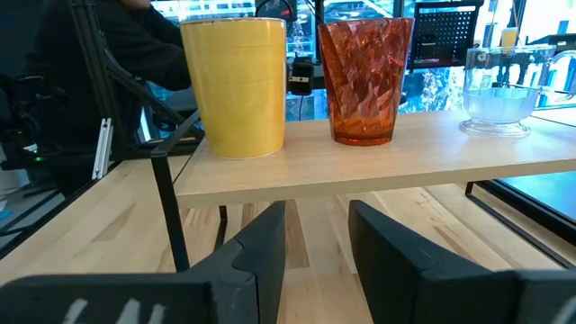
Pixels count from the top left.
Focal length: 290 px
Prompt: Test: the large cream handled mug located at column 235, row 48 width greater than 20 cm?
Response: no

Prompt: teleop here, will the red translucent cup located at column 364, row 45 fit between the pads at 6 cm open?
Response: no

Prompt: So how far is the large cream handled mug located at column 235, row 48 from the red translucent cup located at column 364, row 45? A rough figure will do. Reply in plain English.
Response: About 11 cm apart.

Prompt: Work out how long the red translucent cup located at column 364, row 45 is. A rough figure will do. Reply in plain English.
Response: I'd guess 11 cm.

Prompt: Depth to the large cream handled mug located at column 235, row 48, please. A rough figure will do. Reply in plain English.
Response: About 23 cm.

Prompt: what depth is the red translucent cup located at column 364, row 45 at
A rough figure will do. Reply in plain English.
Response: The camera is 26 cm from the red translucent cup located at column 364, row 45.

